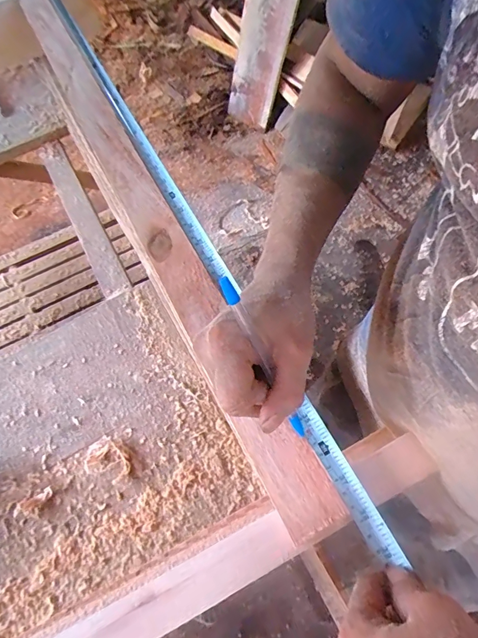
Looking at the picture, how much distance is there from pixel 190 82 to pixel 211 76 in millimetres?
112

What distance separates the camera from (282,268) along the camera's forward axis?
29.2 centimetres

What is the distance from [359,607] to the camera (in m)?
0.22

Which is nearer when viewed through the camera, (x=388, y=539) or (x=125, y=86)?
(x=388, y=539)

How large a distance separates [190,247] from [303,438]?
8.54 inches

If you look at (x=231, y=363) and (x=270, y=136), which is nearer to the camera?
(x=231, y=363)

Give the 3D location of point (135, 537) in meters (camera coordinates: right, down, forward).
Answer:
(-0.108, 0.229, 0.405)

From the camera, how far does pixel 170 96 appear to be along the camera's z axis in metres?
1.94

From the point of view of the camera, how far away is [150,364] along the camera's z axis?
0.49 meters

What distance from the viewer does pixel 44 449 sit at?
0.47m

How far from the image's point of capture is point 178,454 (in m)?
0.44

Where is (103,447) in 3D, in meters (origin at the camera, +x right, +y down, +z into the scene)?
(-0.158, 0.150, 0.453)

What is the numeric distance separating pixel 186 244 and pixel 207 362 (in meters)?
0.18

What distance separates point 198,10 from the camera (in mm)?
2211

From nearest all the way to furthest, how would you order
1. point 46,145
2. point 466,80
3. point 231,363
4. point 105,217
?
point 466,80 < point 231,363 < point 46,145 < point 105,217

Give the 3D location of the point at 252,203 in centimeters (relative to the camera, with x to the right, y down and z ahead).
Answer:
(5.8, -48.8, 163.5)

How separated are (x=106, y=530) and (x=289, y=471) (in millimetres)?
249

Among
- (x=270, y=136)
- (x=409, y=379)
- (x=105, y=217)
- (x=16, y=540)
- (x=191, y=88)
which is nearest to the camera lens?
(x=409, y=379)

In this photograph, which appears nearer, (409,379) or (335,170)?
(409,379)

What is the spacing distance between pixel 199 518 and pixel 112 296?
31.2 cm

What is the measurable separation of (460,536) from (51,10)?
1007 mm

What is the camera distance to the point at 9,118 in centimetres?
74.0

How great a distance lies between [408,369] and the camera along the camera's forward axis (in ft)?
0.88
